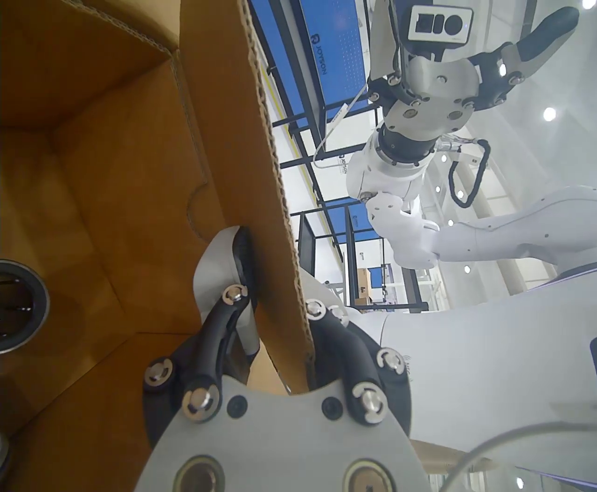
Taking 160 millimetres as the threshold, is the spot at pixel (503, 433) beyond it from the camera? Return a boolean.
true
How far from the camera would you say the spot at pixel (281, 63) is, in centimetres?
230.4 centimetres
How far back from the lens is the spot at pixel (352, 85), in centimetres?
248.0 centimetres
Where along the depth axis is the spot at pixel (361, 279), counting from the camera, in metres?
2.129 metres
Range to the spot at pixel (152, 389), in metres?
0.064 metres
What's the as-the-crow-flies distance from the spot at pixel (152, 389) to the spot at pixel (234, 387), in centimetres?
2.5 centimetres
